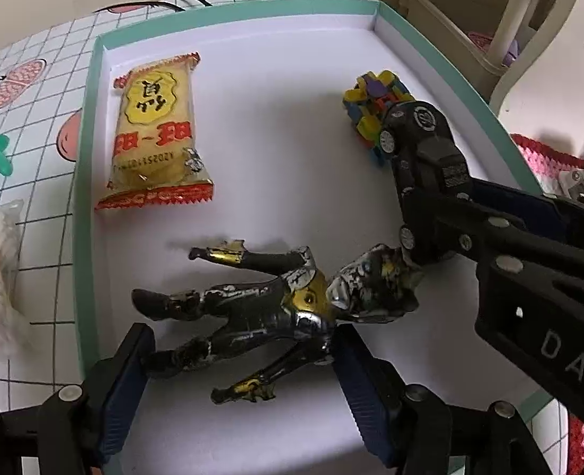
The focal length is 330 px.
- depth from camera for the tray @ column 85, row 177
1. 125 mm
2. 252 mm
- 1.
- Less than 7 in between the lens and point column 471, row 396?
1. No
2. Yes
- 2.
